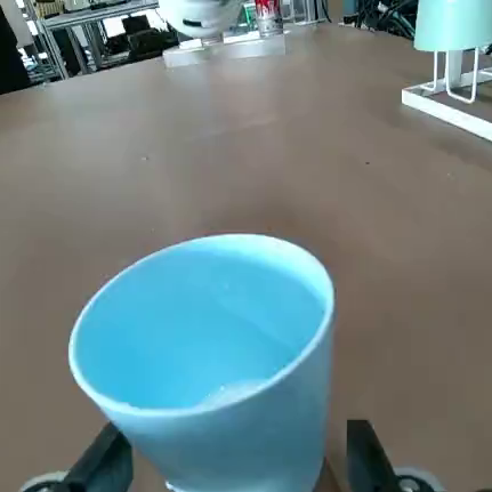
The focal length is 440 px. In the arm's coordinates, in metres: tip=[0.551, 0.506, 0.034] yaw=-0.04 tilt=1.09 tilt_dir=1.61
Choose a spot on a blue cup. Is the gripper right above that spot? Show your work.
Blue cup: at (265, 446)
Where the gripper would land: (256, 475)
Error right in the picture ≈ 0.013 m
Error up in the picture ≈ -0.026 m (measured in the arm's xy plane; from this camera angle, the point appears above the landing spot)
Picture right, in the arm's axes = (cos(yaw), sin(yaw)) = (cos(-0.04), sin(-0.04)) = (0.999, -0.040)
Picture up, in the arm's axes = (-sin(yaw), cos(yaw)) = (0.040, 0.999)
Move = error right * picture right + error up * picture up = 0.013 * (0.999, -0.040) + (-0.026) * (0.040, 0.999) = (0.012, -0.026) m
Goal = tip + move = (0.551, 0.506) + (0.012, -0.026) = (0.563, 0.480) m
Distance to move = sqrt(0.012^2 + (-0.026)^2) = 0.029 m
Lined up (within 0.02 m)? 0.029 >= 0.02, so no
